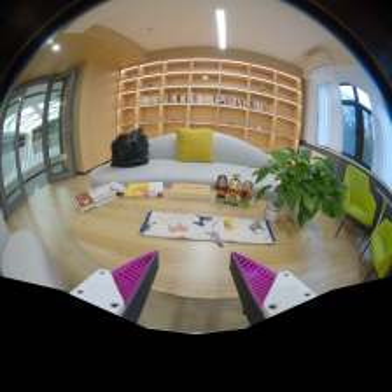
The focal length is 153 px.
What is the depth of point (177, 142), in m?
1.554
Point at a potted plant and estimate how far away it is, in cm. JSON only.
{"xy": [302, 179], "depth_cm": 46.5}
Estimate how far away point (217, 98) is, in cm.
245.7
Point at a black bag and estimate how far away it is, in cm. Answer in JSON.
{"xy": [130, 149], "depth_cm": 122.8}
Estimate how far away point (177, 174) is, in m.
1.219
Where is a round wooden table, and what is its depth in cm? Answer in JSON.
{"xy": [193, 289], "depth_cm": 33.1}
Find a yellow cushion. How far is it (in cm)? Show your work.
Location: (195, 146)
Endpoints: (177, 145), (212, 145)
Size in pixels = 212 - 177 = 35 px
Real size: about 37.0 cm
Distance from the camera = focal length * real size / size in pixels = 153 * 37.0 / 35 = 161.7 cm
